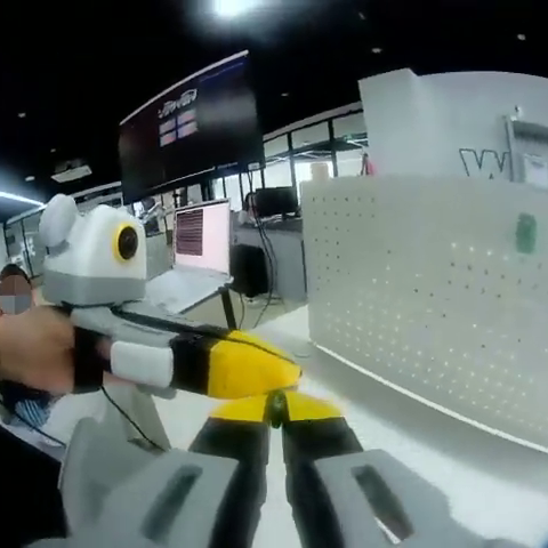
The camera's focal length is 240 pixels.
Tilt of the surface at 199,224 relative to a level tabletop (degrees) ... 78
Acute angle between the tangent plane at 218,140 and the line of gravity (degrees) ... 1
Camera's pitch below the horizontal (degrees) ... 18
